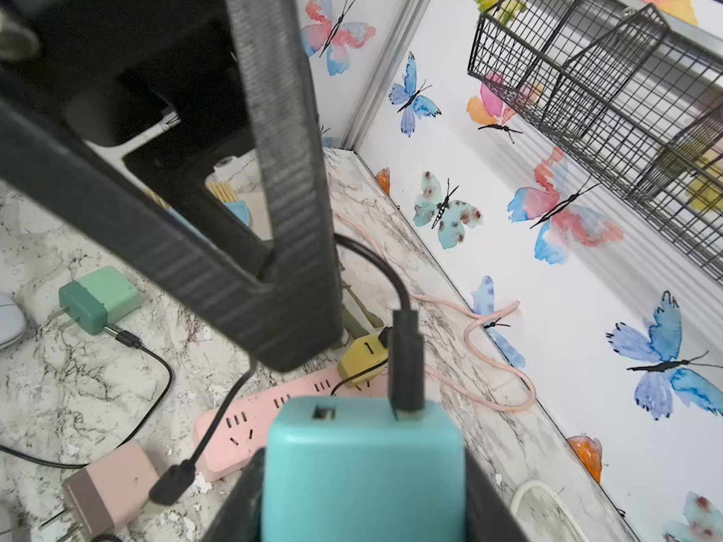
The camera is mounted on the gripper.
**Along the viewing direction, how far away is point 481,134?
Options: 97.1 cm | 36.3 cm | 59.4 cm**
59.4 cm

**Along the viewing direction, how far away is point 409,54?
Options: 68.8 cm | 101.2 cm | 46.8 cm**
68.8 cm

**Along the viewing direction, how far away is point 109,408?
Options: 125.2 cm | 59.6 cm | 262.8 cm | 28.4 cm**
28.4 cm

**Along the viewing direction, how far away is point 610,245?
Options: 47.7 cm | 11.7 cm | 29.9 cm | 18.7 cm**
47.7 cm

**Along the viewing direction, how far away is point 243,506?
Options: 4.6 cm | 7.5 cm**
7.5 cm

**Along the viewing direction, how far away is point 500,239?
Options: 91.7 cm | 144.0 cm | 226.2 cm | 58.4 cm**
58.4 cm

